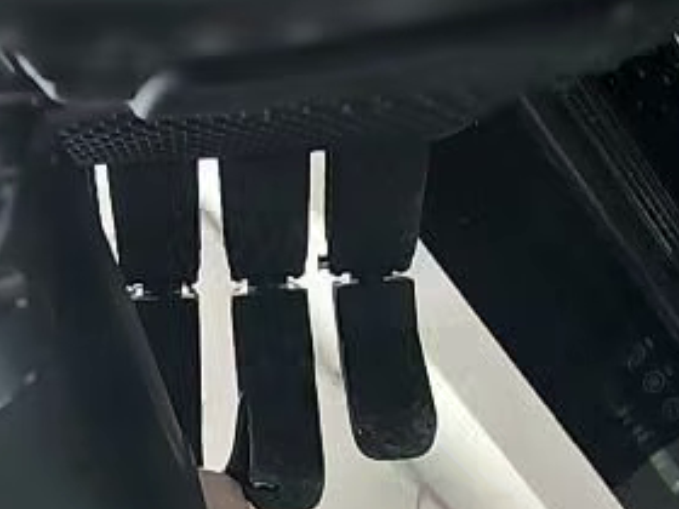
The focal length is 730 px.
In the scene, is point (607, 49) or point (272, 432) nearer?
point (607, 49)

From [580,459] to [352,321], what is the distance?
362mm

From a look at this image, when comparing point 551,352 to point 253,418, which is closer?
point 253,418

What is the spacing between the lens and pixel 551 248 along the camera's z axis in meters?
0.50

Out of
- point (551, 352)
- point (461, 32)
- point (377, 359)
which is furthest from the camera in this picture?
point (551, 352)

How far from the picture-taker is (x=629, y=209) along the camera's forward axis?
1.669 ft

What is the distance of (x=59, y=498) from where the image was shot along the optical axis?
0.211 feet

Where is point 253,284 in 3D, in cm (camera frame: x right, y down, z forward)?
(-1.8, 0.6, 15.4)

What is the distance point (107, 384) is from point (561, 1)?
0.05 meters

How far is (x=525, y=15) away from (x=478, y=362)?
0.40m

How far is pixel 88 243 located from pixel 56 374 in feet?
0.04

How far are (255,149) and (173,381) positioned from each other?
0.07m

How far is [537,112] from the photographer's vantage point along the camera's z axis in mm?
486

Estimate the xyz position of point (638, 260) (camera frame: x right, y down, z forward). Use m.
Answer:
(0.180, 0.008, 0.516)

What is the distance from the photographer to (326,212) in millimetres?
151

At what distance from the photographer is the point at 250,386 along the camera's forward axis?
0.15 meters

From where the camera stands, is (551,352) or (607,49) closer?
(607,49)

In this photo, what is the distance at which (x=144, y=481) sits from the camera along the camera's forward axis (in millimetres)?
72

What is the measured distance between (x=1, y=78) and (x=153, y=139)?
0.03 metres

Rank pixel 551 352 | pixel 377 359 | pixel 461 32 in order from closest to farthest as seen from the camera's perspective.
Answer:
pixel 461 32, pixel 377 359, pixel 551 352

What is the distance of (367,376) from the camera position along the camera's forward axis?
0.15 metres

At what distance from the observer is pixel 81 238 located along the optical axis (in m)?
0.07

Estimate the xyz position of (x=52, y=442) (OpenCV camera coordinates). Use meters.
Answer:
(-0.026, 0.017, 0.063)
